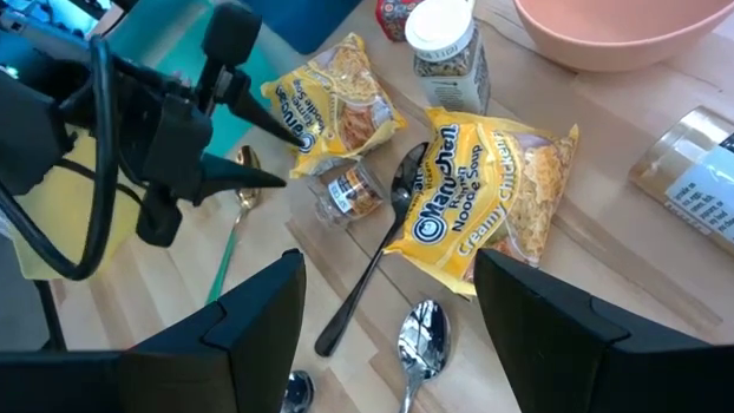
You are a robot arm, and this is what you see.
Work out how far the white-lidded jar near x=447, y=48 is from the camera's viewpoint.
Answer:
9.8 inches
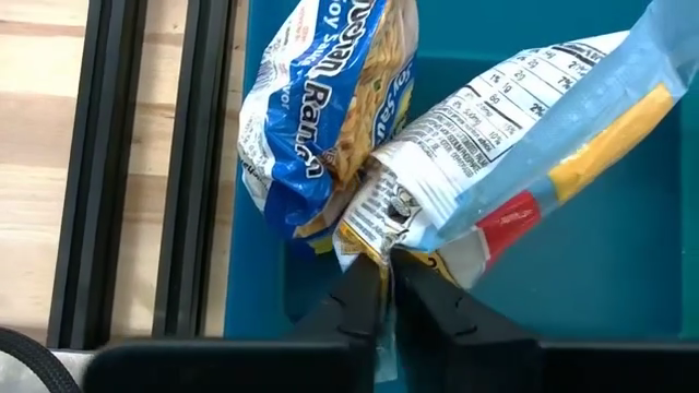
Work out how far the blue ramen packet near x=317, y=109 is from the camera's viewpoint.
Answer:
4.2 inches
